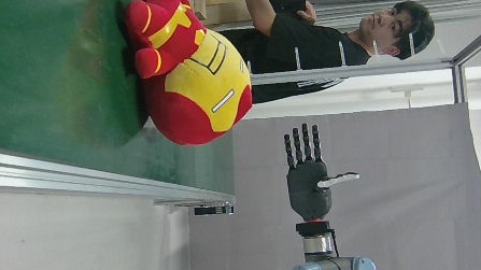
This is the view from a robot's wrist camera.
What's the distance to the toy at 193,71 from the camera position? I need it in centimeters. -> 52.8 centimeters.
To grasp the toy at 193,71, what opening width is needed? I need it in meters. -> 0.104 meters.
